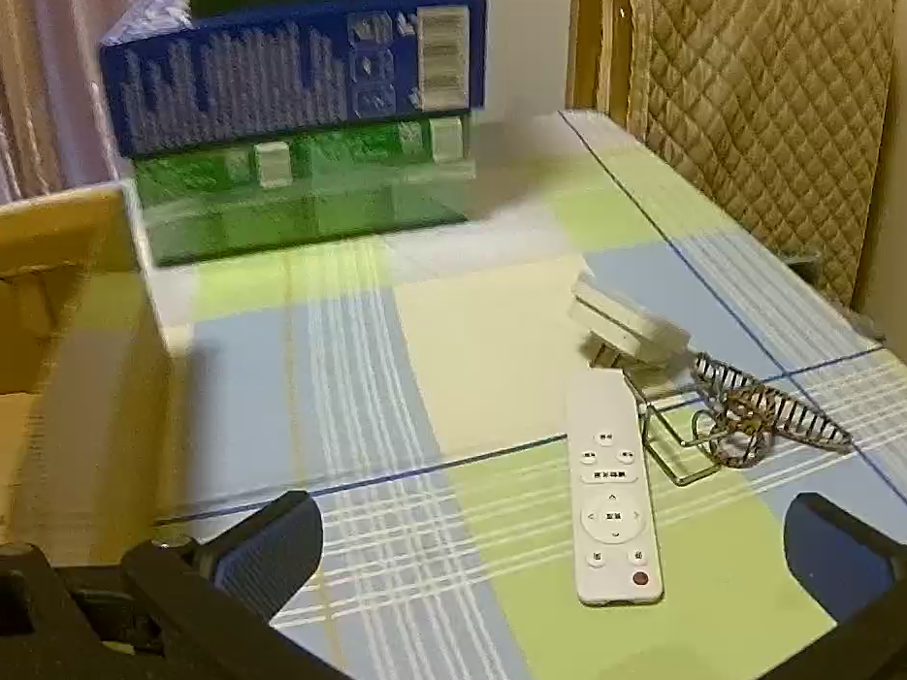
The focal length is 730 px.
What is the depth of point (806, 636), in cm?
29.5
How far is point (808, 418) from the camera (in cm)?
41.7
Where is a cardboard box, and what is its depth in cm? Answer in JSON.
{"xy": [186, 80], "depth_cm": 43.7}
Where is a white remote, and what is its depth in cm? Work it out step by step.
Position in the image: (612, 505)
Endpoints: (572, 492), (647, 481)
Apparent size = sqrt((647 - 572)**2 + (492 - 481)**2) = 76 px
Real size ~ 3.8 cm
Depth = focal length * real size / apparent size = 730 * 3.8 / 76 = 36.5 cm
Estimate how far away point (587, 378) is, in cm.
42.2
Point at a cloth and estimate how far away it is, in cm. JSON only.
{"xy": [758, 54], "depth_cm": 77.9}
